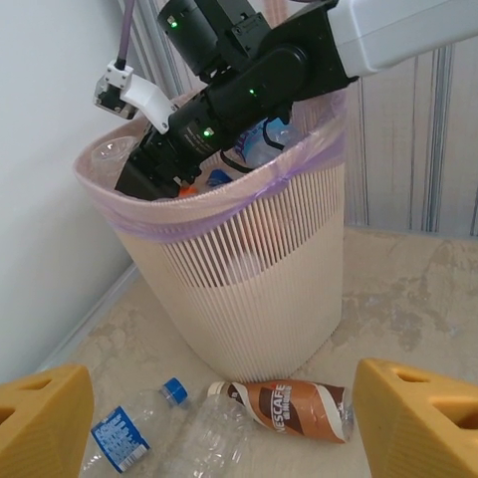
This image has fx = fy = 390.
Which way must you shift to be aligned with the brown bottle near (288, 408): left or right?
right

Compute the x-y correction (tool frame, no approach) needed to point the gripper at the blue-labelled bottle near (128, 430). I need it in inches.
left by 3.9; down by 12.4

How much does the wrist need to advance for the fingertips to be even with the bin near (250, 289), in inches?
9.4

does the pale purple bag near (295, 169) fall within 20 in of gripper tips
True or false?
true

